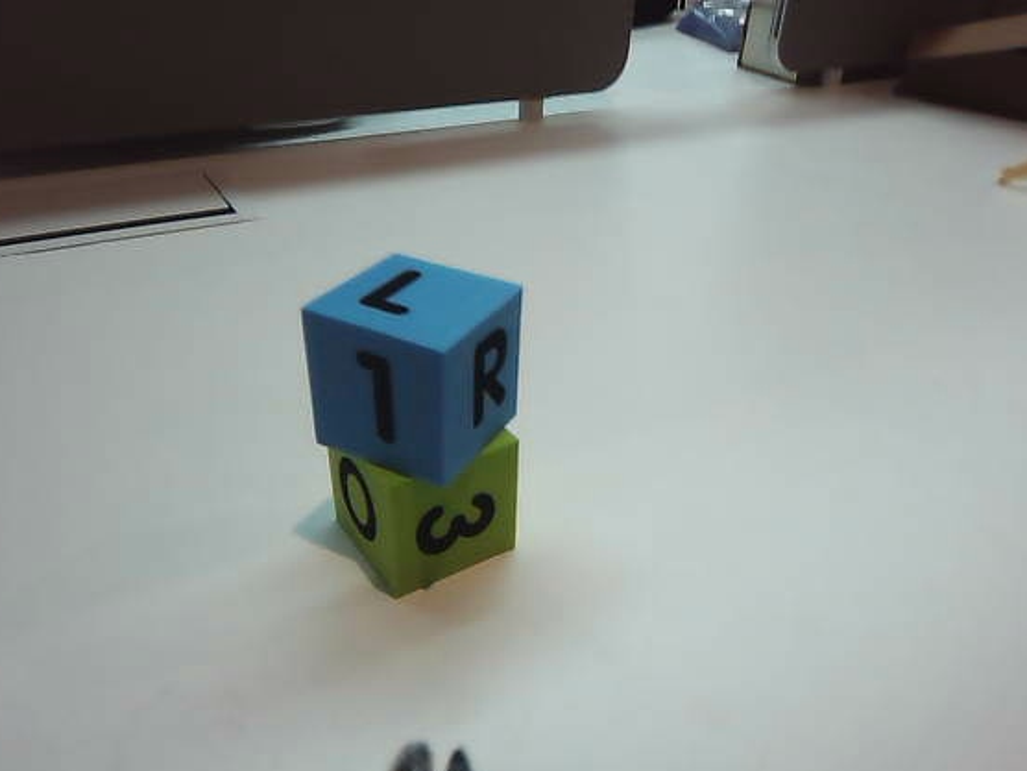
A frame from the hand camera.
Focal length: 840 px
Operator: With the gripper camera view in mind, would the blue block at <412, 342> be narrower than 9.4 cm? Answer yes or no.
Robot: yes
Operator: For moving the green block at <420, 531> to the blue block at <412, 342>, state the direction in the image: up or down.
Robot: up
